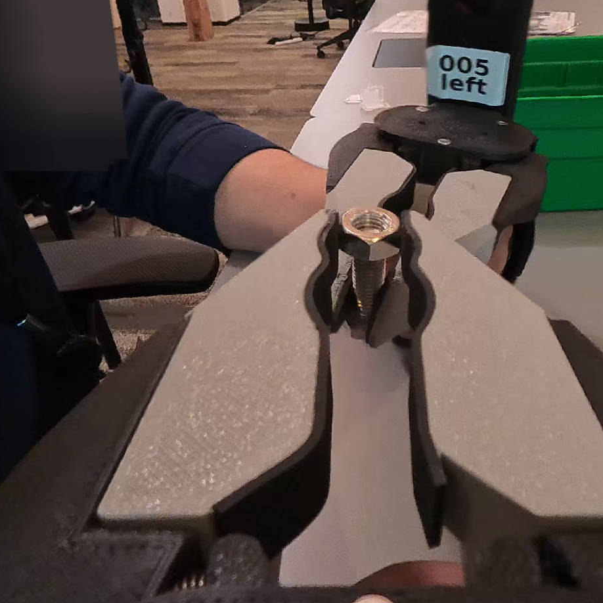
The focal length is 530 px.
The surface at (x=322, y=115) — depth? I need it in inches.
27.2in
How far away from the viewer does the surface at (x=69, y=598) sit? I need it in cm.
6.2cm
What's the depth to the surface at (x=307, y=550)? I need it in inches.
9.0in
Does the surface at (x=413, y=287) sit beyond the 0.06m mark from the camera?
yes
